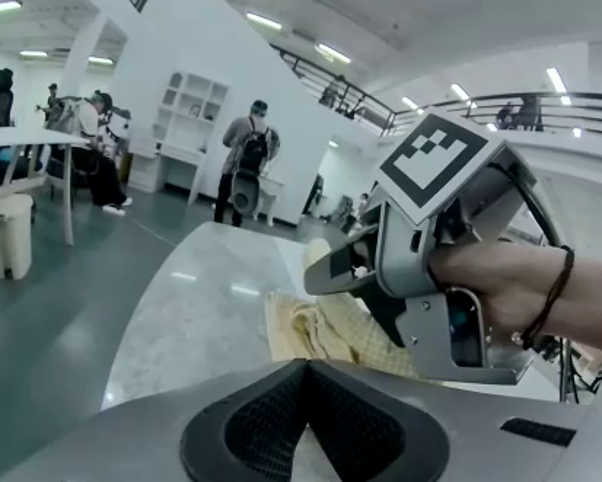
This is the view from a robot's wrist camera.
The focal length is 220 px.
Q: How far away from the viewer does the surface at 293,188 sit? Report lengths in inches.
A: 159.2 inches
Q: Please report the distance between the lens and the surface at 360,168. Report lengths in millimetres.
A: 6567 millimetres
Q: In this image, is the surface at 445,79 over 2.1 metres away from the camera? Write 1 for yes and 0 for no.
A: 1
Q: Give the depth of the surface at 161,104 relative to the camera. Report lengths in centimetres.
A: 278.7 centimetres
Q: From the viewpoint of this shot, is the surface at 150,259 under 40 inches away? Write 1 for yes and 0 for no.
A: 0
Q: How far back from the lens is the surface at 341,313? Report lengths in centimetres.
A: 20.2 centimetres
